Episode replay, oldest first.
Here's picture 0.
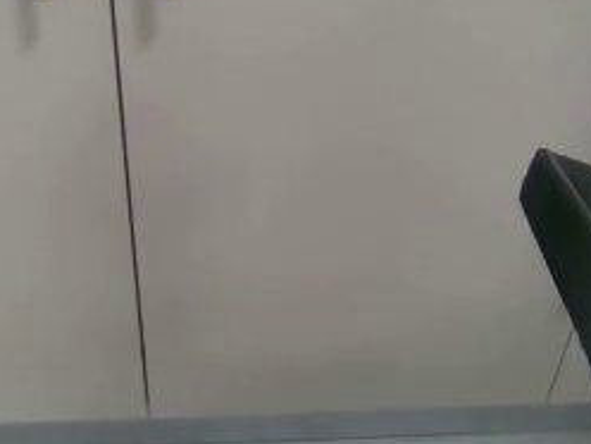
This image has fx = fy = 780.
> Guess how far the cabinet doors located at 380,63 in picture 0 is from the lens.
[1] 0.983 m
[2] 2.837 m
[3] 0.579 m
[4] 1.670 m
[3] 0.579 m
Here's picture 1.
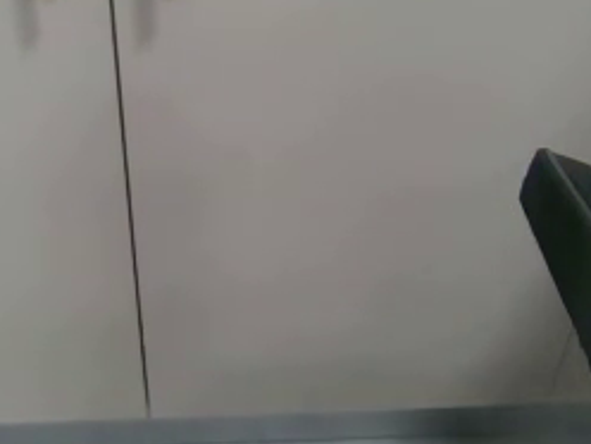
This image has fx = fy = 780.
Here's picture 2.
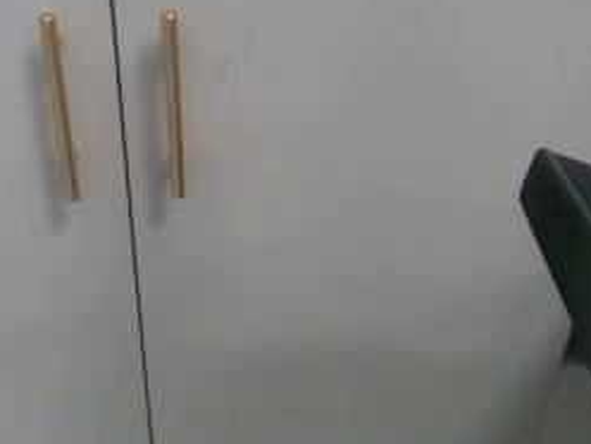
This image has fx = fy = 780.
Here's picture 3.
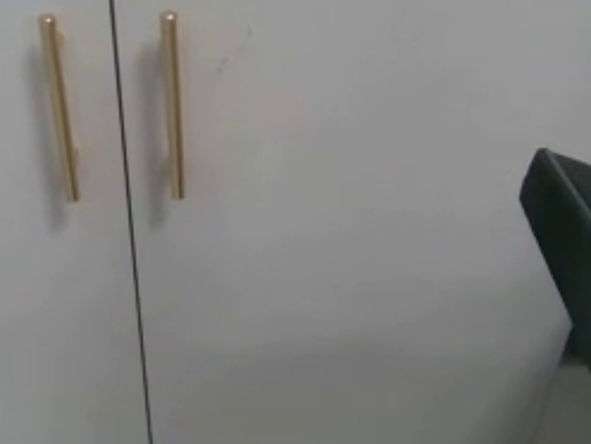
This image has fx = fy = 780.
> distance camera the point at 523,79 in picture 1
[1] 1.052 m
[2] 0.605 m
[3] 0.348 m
[2] 0.605 m
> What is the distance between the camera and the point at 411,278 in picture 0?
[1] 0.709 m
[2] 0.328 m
[1] 0.709 m
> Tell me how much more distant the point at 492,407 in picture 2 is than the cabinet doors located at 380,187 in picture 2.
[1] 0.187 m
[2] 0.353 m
[1] 0.187 m
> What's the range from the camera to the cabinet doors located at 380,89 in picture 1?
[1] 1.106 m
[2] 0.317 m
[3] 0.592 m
[3] 0.592 m
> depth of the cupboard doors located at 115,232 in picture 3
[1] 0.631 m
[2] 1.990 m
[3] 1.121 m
[1] 0.631 m
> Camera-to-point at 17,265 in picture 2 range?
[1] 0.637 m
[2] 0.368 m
[1] 0.637 m
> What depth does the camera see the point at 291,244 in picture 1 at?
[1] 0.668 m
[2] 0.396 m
[1] 0.668 m
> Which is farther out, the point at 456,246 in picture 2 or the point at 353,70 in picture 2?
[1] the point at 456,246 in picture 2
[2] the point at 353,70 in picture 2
[1] the point at 456,246 in picture 2
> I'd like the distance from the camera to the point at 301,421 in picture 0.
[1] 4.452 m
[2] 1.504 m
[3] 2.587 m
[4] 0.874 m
[4] 0.874 m
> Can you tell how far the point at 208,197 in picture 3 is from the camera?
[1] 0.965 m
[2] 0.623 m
[2] 0.623 m
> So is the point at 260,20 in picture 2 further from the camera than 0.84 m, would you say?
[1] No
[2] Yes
[1] No
